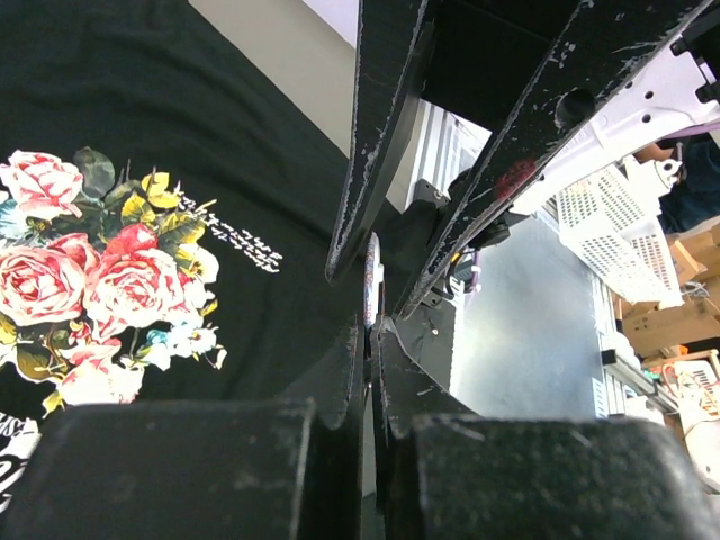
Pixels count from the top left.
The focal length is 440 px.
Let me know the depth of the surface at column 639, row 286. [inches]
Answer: 36.8in.
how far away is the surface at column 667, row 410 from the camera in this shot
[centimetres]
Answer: 89.7cm or so.
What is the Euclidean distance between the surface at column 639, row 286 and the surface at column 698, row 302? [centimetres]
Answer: They're about 224.9cm apart.
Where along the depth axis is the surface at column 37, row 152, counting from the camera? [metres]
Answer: Roughly 0.333m from the viewpoint.
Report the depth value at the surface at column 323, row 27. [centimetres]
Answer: About 64.5cm from the camera.
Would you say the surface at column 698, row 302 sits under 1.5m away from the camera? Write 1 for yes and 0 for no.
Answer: 0
